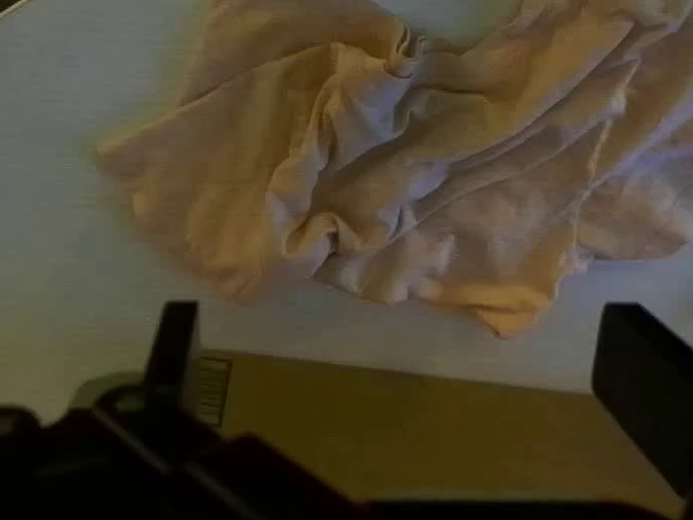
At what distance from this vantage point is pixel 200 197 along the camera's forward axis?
0.544 m

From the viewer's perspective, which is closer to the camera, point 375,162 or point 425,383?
point 375,162

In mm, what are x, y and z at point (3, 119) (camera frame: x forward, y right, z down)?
(523, -255, -104)

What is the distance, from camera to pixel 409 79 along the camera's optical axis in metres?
0.479

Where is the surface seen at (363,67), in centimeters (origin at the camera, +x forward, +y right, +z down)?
(46.2, 1.0, -12.1)

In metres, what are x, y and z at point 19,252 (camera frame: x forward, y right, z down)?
(0.589, -0.270, -0.006)

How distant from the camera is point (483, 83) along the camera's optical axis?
49.4 centimetres

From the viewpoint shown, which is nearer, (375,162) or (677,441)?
(677,441)

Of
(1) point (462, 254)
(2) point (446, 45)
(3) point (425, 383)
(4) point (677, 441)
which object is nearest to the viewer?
(4) point (677, 441)

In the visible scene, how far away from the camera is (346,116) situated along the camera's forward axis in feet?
1.569

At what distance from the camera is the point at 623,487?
584 mm

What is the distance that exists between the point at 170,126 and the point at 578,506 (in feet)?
1.513

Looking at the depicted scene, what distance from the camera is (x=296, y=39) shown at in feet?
1.583

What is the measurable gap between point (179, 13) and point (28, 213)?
0.212 meters

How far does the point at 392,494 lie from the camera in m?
0.543

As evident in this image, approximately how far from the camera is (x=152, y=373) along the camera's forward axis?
0.402 feet

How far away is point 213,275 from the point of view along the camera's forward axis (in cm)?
57.7

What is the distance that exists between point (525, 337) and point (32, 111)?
1.401 ft

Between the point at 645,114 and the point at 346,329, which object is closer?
the point at 645,114

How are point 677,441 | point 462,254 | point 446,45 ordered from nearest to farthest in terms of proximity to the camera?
point 677,441 < point 446,45 < point 462,254

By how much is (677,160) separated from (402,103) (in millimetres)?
196

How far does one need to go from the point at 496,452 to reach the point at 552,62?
295 mm

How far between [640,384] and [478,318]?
473 millimetres
